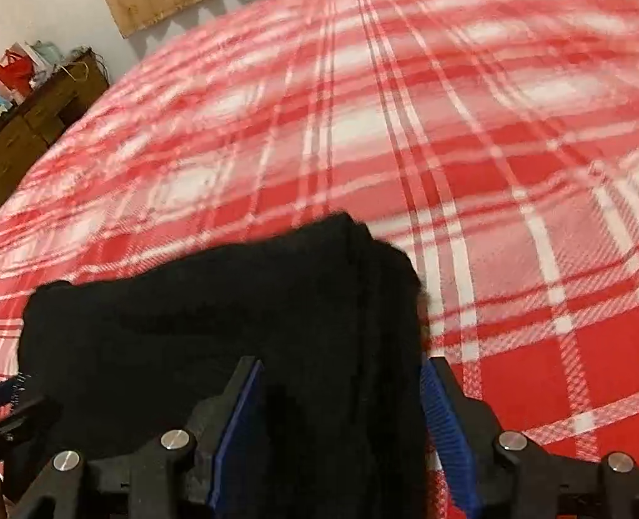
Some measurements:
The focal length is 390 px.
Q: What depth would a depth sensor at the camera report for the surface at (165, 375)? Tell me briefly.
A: Estimated at 6.4 inches.
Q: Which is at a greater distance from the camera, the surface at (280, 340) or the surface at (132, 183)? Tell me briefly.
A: The surface at (132, 183) is more distant.
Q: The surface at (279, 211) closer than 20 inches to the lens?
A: Yep.
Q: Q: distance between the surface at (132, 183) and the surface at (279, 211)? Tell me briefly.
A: ~9.6 inches
